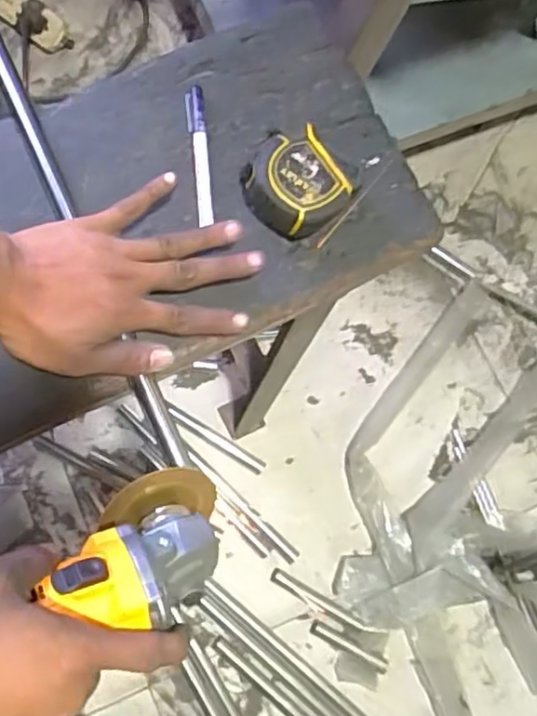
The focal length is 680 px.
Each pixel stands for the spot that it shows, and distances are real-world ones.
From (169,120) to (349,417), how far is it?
0.52 meters

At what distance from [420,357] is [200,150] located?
1.740 ft

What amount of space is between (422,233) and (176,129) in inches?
8.56

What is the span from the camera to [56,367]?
1.523ft

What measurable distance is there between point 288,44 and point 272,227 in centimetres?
16.6

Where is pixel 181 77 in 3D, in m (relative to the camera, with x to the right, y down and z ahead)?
(-0.076, -0.237, 0.566)

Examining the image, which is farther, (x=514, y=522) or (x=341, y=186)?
(x=514, y=522)

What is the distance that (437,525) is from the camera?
2.928ft

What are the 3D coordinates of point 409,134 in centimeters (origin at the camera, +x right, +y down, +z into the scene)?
(16.7, -28.1, 89.4)

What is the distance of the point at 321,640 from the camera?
88.4 cm

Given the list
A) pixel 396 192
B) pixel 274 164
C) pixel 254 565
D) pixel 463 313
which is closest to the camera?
pixel 274 164

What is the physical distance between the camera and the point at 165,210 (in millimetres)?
546

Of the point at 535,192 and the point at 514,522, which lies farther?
the point at 535,192

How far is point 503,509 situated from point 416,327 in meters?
0.26

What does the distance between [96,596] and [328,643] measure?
563 millimetres

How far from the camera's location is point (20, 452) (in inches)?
33.47

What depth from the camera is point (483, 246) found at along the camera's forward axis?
1.03 metres

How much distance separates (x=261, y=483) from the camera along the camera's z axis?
0.91 metres

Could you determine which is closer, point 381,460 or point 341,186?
point 341,186

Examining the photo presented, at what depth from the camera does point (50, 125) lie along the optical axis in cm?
52.6

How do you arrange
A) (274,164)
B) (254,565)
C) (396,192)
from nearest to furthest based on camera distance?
(274,164)
(396,192)
(254,565)

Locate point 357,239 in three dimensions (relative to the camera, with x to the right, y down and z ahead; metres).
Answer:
(0.067, -0.097, 0.572)

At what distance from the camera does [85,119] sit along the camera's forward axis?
1.764 ft
